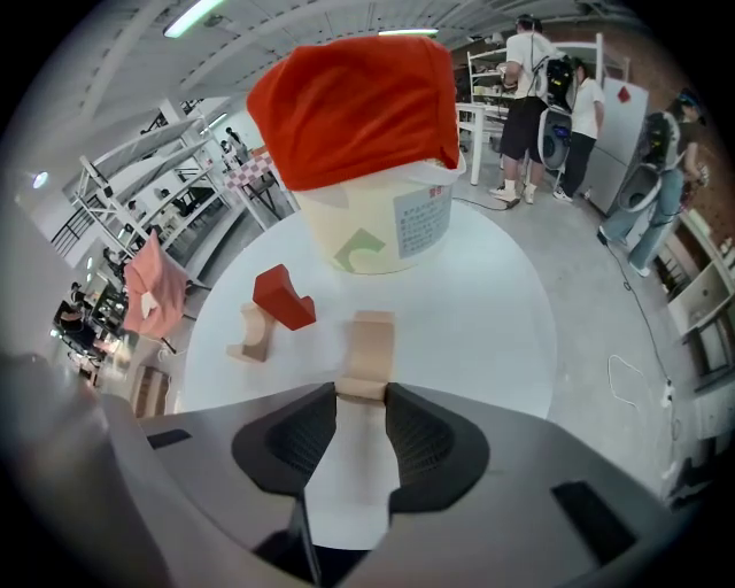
<question>Check whether the distance from the camera to pixel (x=485, y=171) exceeds 3 m. True or false?</question>
<answer>false</answer>
<question>How far away from the viewer does pixel (x=482, y=192) sit? No need to be exact.</question>
<answer>~1.3 m</answer>
<question>Please report the distance between the lens and pixel (x=246, y=217). No need to be exact.</question>
<answer>~2.3 m</answer>
<question>depth check: pixel (x=463, y=149) vs the red block located at (x=285, y=300), which is farther</question>
<answer>pixel (x=463, y=149)</answer>
<question>Check whether the distance from the camera to pixel (x=270, y=277) is below 0.3 m. True or false?</question>
<answer>true</answer>
<question>What is the distance between the camera and pixel (x=231, y=208)? No need to be exact.</question>
<answer>~2.4 m</answer>
<question>distance camera pixel (x=487, y=157)
No need to be exact.</question>
<answer>~1.7 m</answer>
